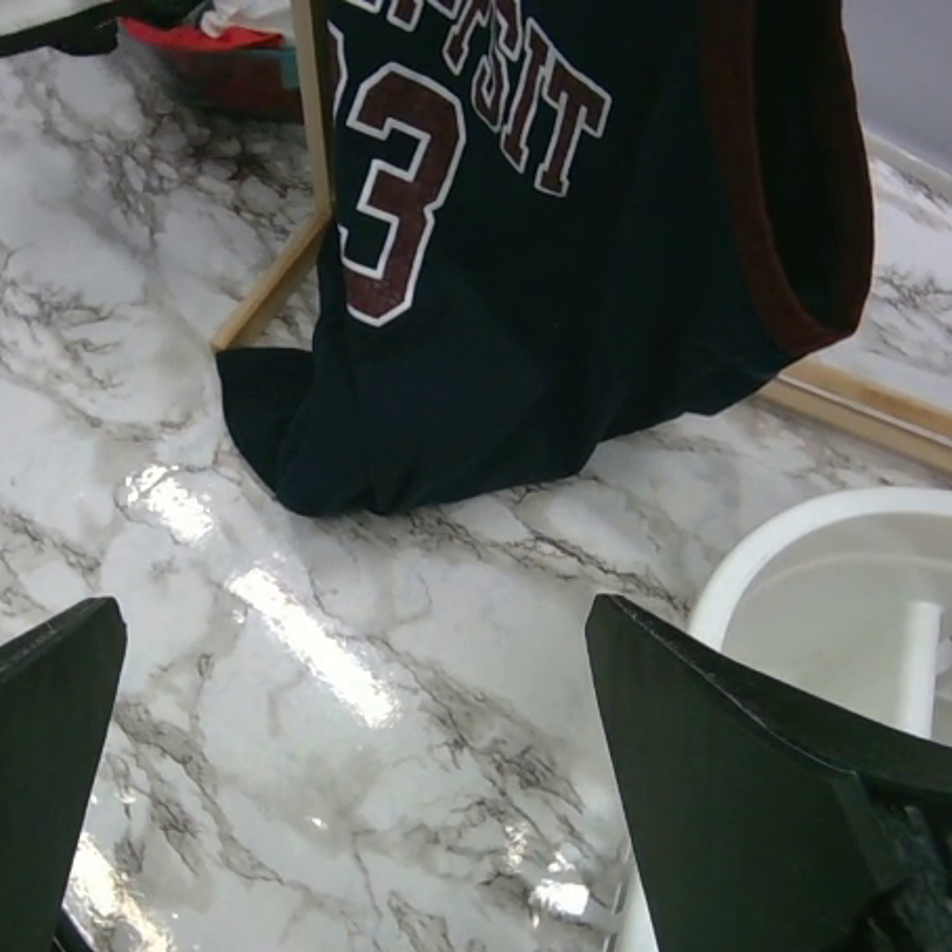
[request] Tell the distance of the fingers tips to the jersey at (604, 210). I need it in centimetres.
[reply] 24.9
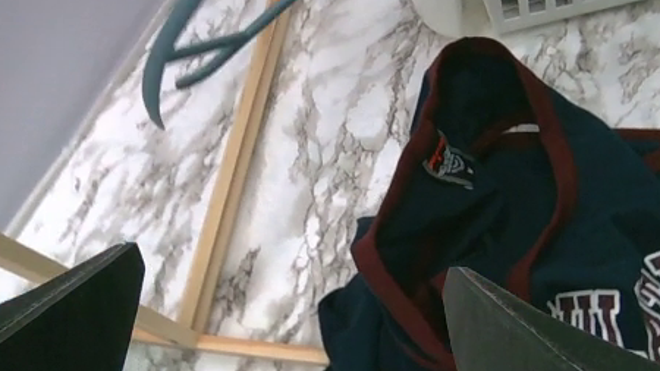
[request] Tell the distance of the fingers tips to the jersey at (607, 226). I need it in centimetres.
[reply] 27.9
